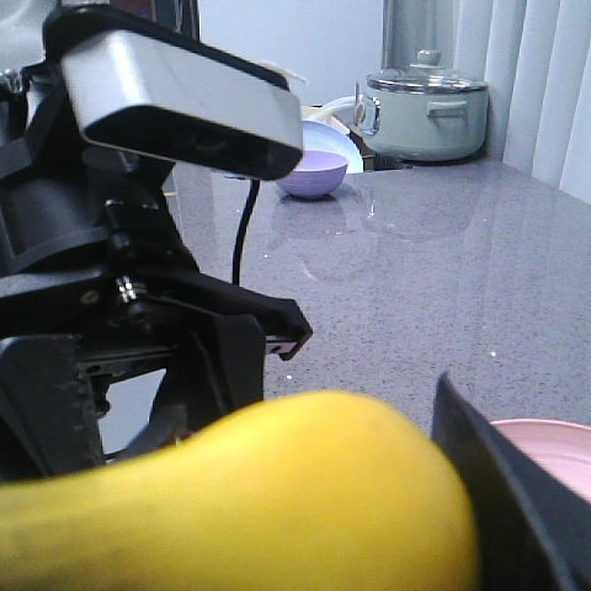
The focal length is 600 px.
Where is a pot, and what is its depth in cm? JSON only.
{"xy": [422, 113], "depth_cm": 116.7}
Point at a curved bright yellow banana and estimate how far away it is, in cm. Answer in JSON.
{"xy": [313, 491], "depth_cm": 7.4}
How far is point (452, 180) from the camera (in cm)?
110.1
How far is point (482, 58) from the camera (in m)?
1.23
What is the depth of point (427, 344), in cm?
58.8
